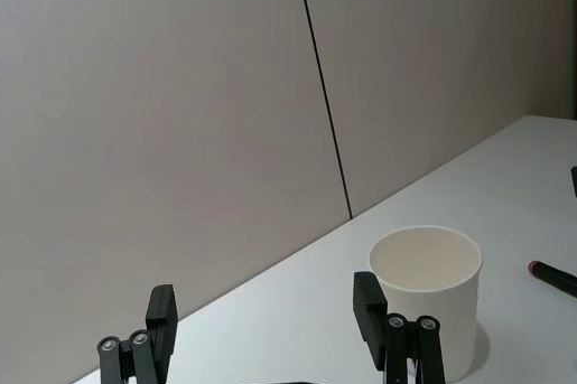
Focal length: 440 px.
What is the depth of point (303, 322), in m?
0.468
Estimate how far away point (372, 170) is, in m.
0.638
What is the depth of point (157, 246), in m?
0.498
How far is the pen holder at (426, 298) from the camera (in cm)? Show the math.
Actual size ≈ 11.8 cm
Edge pixels: (411, 227), (471, 362)
Size in the image = √((471 - 411)² + (362 - 227)²) = 148 px
Distance from the camera = focal length · actual size / size in the image = 440 · 11.8 / 148 = 35.1 cm
